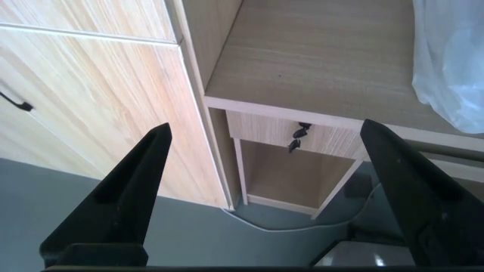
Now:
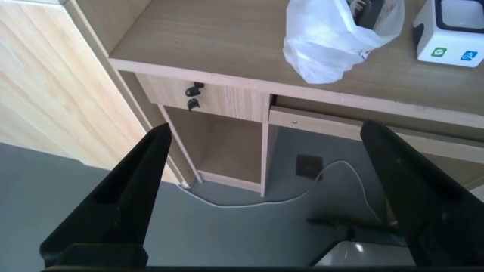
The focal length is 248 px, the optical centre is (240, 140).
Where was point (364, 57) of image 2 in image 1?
out of view
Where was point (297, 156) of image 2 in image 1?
hidden
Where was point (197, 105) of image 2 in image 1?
[299, 145]
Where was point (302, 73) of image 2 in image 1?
[454, 121]
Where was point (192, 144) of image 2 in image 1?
[248, 170]
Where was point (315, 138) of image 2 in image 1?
hidden
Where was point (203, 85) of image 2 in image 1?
[309, 125]
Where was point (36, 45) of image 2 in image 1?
[122, 83]
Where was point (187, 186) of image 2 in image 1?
[233, 209]
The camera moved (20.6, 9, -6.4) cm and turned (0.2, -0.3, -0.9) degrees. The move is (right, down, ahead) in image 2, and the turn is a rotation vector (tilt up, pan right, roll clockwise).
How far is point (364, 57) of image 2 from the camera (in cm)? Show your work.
Same point in image 1: out of view, so can't triangulate
Estimated depth: about 41.1 cm
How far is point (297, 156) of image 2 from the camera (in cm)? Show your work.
Same point in image 1: hidden, so can't triangulate
Estimated depth: about 117.4 cm
